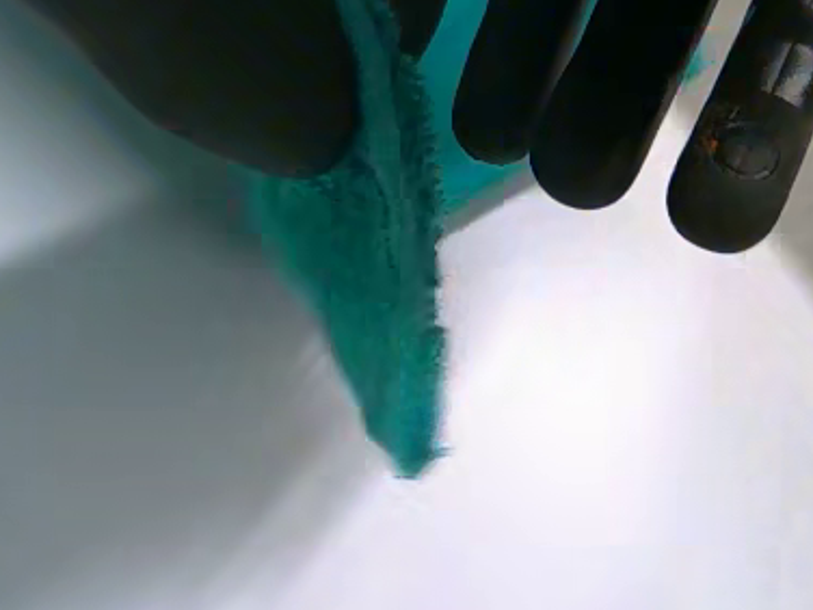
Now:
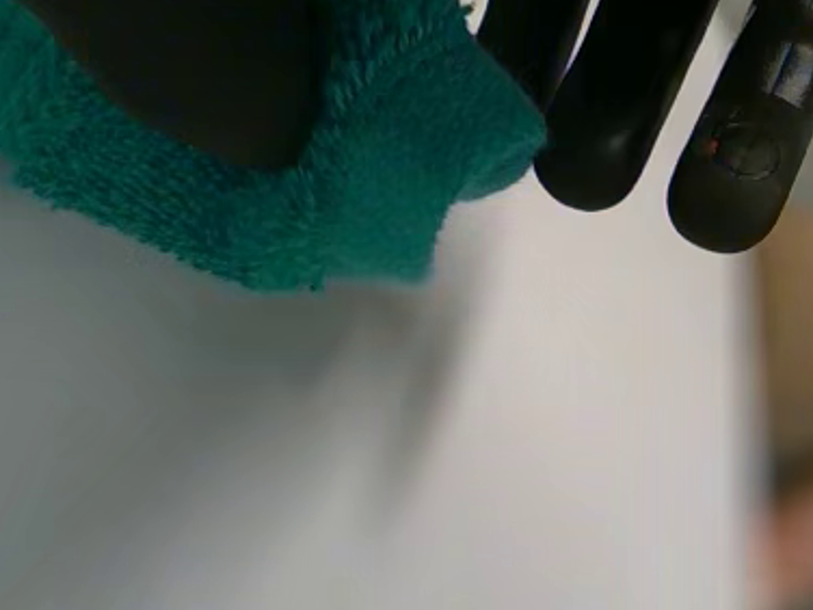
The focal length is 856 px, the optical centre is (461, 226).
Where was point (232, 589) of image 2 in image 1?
out of view
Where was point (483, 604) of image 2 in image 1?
out of view
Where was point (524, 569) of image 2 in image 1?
out of view
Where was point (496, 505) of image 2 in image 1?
out of view
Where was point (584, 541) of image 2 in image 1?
out of view
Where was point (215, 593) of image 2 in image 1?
out of view
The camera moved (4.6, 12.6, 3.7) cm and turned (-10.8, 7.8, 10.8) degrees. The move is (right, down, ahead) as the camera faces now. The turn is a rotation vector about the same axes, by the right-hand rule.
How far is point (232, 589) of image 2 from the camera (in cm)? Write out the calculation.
Same point in image 1: out of view, so can't triangulate
Depth by eye ~ 13.9 cm
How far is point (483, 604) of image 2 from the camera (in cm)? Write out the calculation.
Same point in image 1: out of view, so can't triangulate
Depth by eye ~ 18.3 cm
